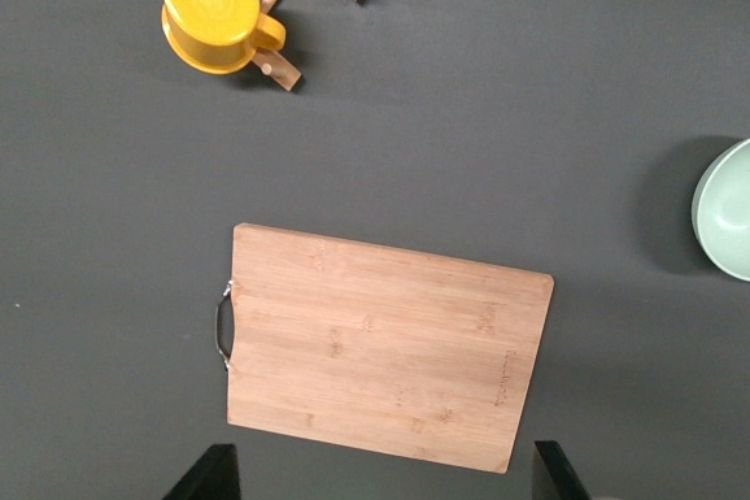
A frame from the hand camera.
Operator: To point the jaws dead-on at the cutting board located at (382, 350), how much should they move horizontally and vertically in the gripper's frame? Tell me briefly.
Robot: Shift 0.03 metres to the left and 0.04 metres down.
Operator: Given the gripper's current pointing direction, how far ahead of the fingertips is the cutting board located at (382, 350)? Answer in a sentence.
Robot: The forward distance from the fingertips along the gripper's pointing direction to the cutting board is 0.37 metres.
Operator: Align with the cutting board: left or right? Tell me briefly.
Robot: Measured against the claw, the cutting board lies left.
